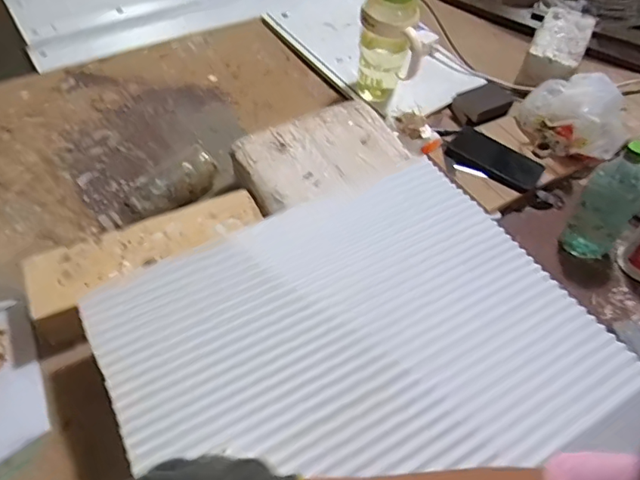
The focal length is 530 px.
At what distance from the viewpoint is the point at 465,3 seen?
1.27 metres

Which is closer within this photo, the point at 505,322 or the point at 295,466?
the point at 295,466

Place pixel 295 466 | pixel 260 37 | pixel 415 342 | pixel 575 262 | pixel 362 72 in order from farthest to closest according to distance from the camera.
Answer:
pixel 260 37 → pixel 362 72 → pixel 575 262 → pixel 415 342 → pixel 295 466

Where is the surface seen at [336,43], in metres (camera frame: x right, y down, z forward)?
(0.037, -0.425, 1.147)

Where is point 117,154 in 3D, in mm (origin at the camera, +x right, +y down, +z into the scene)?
(-365, -154, 962)

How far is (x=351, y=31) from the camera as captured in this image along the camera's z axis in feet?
3.79

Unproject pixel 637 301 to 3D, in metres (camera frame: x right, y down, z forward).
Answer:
(0.489, 0.094, 0.798)

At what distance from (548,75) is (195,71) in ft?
2.35

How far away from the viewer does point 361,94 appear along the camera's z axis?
107.5 cm

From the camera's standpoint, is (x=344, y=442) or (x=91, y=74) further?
(x=91, y=74)

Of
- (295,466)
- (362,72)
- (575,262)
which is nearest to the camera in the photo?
(295,466)

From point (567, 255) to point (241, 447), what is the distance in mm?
614

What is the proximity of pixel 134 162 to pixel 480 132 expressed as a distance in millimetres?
635

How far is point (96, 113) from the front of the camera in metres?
1.02

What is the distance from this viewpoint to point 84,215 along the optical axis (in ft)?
2.89

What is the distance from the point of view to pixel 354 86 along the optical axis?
107.7cm

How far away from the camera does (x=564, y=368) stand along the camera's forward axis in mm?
619

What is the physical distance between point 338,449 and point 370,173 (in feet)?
1.39

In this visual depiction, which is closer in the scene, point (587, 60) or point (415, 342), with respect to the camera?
point (415, 342)

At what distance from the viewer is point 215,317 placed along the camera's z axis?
684 mm

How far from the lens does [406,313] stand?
2.222ft

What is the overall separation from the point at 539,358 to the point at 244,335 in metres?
0.36

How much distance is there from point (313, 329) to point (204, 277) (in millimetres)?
175
